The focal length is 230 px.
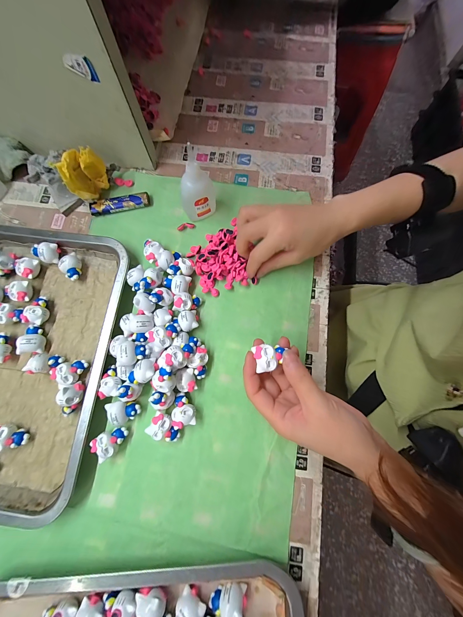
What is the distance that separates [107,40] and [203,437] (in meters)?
0.394

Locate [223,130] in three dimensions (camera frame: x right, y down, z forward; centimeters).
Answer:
(-1.3, -27.8, 35.3)

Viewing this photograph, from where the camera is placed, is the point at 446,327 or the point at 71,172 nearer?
the point at 446,327

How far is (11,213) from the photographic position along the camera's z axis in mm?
322

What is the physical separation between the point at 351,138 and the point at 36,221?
124.0 centimetres

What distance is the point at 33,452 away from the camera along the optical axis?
24.8 centimetres

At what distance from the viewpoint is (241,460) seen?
0.245 metres

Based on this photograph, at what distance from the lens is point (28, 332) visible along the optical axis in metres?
0.265

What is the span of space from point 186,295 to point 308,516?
0.872ft

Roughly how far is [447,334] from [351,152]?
1.174m

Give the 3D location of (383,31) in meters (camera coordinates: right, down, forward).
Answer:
(0.477, -0.866, 0.709)

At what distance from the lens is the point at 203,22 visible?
407 millimetres

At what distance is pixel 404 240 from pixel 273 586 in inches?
15.25

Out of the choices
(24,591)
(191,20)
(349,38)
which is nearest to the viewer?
(24,591)

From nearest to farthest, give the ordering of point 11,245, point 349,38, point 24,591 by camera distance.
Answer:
point 24,591 → point 11,245 → point 349,38

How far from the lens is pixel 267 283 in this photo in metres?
0.287

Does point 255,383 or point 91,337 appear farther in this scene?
point 91,337

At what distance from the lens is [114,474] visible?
24.5 centimetres

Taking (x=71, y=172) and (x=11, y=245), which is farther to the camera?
(x=11, y=245)

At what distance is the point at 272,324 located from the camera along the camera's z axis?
0.906 ft

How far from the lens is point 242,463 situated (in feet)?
0.801

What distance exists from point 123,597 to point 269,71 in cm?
70.3

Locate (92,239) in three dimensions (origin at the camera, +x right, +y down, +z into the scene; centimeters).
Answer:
(-17.5, -8.8, 28.7)
